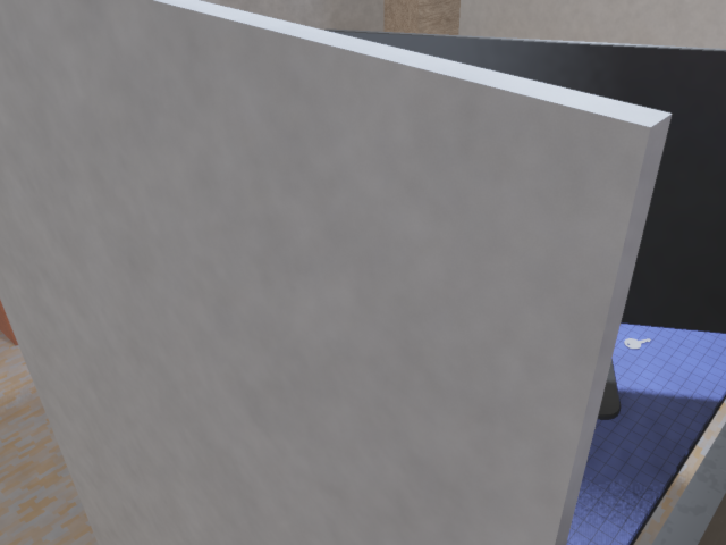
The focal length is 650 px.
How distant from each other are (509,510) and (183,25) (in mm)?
359

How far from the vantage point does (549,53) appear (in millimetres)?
688

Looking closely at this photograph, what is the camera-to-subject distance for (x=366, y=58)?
31.7cm

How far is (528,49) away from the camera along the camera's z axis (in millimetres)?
691

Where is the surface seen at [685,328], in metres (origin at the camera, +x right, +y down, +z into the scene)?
(0.428, 0.075, 0.837)

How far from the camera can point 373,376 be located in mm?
428

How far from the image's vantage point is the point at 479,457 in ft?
1.26

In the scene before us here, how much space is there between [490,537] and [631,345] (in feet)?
2.13

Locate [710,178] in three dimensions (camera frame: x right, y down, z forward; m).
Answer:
(0.399, -0.108, 0.724)

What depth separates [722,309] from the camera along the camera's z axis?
0.81 m

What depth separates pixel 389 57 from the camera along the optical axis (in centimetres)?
31.2

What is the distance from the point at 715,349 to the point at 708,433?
3.381 feet

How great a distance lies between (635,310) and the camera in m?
0.84

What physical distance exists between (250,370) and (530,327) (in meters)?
0.30

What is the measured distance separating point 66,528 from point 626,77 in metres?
1.62

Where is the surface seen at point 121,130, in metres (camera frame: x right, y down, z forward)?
(-0.192, -0.114, 0.536)

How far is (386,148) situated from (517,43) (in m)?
0.43

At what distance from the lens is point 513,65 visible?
2.305 ft
